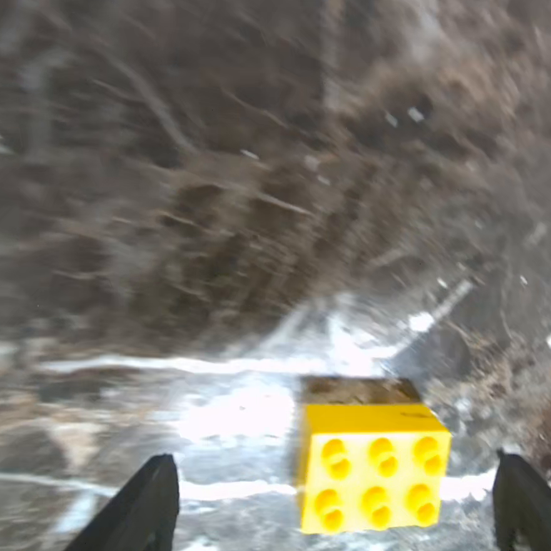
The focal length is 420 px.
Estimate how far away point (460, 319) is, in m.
0.160
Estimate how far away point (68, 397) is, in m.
0.128
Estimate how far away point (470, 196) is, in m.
0.155
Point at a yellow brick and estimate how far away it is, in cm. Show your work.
Position in the image: (373, 473)
Edges: (298, 469), (446, 469)
Apparent size = 446 - 298 = 148 px
Real size ~ 5.0 cm
Depth = focal length * real size / apparent size = 420 * 5.0 / 148 = 14.2 cm
